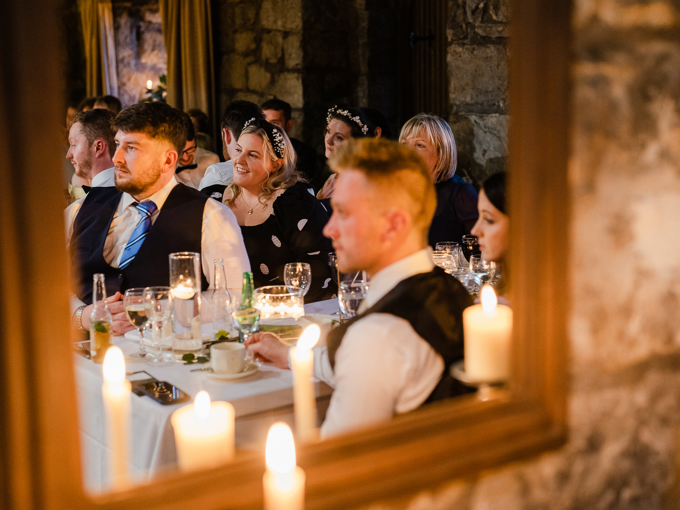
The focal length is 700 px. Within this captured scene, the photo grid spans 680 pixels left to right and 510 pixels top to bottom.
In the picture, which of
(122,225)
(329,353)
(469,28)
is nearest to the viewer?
(329,353)

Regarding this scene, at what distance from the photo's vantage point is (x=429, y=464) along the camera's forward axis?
1.12 m

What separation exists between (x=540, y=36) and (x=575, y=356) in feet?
1.83

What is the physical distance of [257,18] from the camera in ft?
18.9

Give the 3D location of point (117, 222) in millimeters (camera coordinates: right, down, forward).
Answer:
(-955, -138, 3038)

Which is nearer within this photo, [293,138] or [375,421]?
[375,421]

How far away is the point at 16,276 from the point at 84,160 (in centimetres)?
300

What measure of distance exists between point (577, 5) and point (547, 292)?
1.61 feet

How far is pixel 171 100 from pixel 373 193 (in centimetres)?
547

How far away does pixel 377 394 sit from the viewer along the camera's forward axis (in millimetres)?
1457

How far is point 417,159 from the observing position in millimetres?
1726

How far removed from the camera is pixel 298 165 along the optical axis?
4937mm

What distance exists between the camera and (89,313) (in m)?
2.59

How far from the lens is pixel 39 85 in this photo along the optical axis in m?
0.84

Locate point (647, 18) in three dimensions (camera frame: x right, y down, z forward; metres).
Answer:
(0.55, -0.42, 1.25)

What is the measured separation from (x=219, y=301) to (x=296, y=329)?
27 centimetres

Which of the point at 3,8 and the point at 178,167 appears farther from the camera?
the point at 178,167

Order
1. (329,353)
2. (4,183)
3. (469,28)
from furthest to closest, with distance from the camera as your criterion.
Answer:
(469,28) → (329,353) → (4,183)

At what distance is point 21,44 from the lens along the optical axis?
32.7 inches

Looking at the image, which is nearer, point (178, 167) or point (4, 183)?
point (4, 183)

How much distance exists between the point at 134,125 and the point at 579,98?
2.15 m

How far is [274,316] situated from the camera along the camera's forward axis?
252 cm

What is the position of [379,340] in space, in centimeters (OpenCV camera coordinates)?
(8, 18, 147)
